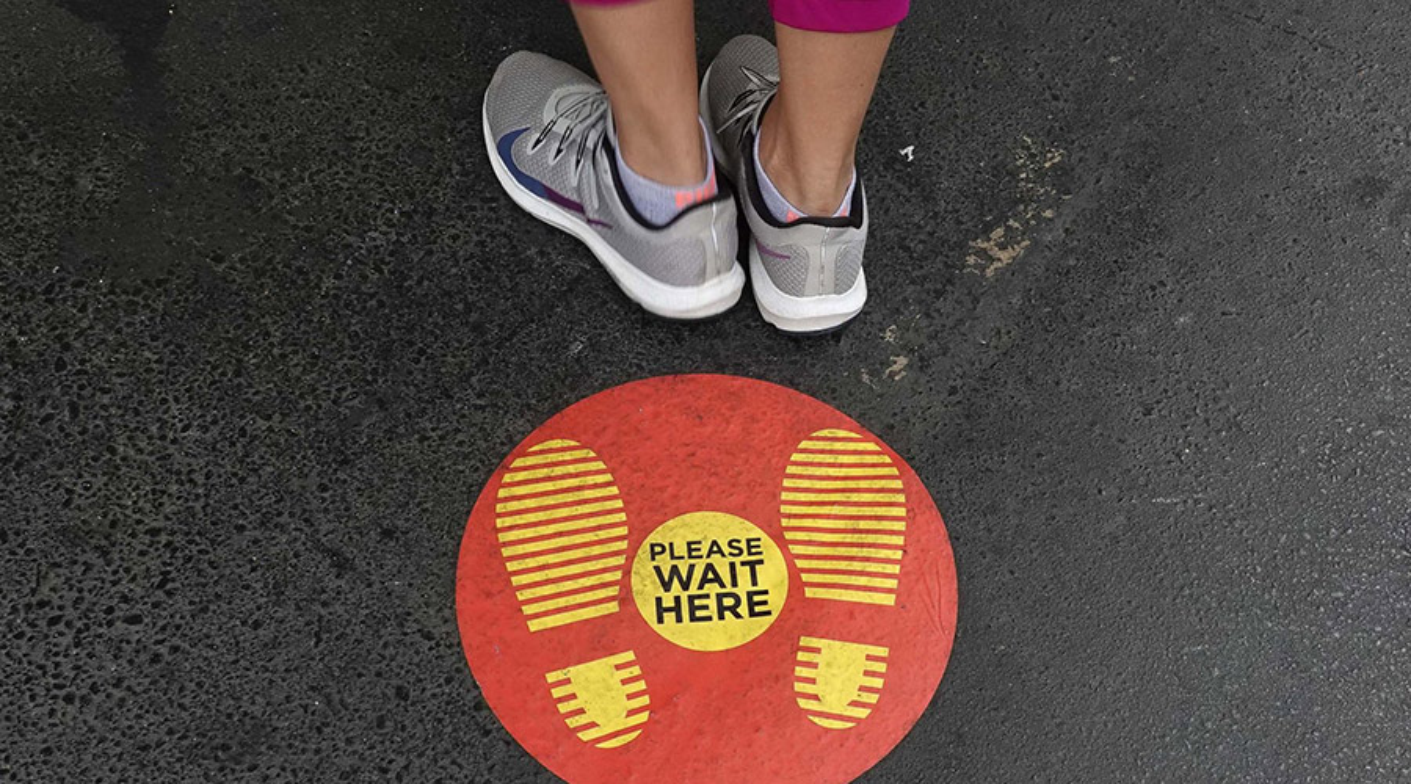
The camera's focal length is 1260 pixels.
how wide is the yellow circle, more than 2 inches?
Yep.

Can the hand, opened 7 inches, get around the gray sneaker located at (783, 250)?
Yep.

How distant is the white shoe sole located at (618, 264) from the gray sneaker located at (783, 250), in inches?
4.4

how far away is the white shoe sole located at (618, 264) from the camera in this shot
(in inches)
32.1

